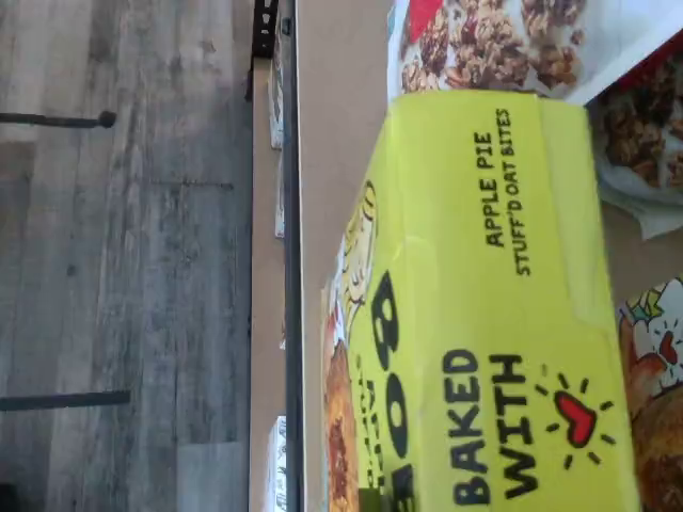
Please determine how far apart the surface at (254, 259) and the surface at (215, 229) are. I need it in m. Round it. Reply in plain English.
From the surface at (254, 259) to the surface at (215, 229) it is 0.12m.
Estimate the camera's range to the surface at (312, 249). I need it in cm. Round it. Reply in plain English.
The estimated depth of the surface at (312, 249) from the camera is 30cm.
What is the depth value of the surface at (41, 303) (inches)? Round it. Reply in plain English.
The depth of the surface at (41, 303) is 39in.
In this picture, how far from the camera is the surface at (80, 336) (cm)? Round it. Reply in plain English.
The distance between the lens and the surface at (80, 336) is 97cm.
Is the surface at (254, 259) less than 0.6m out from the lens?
Nope.
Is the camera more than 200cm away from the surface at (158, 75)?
Nope.
